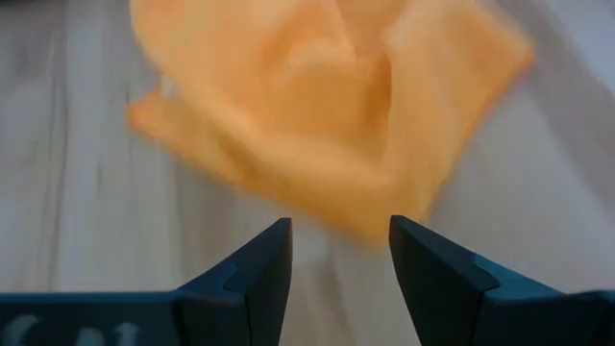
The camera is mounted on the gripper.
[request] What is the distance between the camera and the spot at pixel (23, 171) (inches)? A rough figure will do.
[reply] 8 inches
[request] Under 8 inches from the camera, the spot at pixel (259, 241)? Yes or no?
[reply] Yes
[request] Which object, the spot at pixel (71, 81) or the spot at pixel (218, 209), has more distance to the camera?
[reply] The spot at pixel (71, 81)
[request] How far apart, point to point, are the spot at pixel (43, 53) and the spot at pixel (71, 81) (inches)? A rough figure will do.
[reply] 2 inches
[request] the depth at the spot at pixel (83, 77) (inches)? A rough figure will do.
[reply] 9 inches
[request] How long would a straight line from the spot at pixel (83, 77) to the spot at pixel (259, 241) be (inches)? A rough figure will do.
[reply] 9 inches
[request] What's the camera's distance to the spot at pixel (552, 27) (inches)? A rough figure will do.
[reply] 8 inches
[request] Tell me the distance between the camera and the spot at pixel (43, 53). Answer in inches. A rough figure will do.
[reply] 10 inches
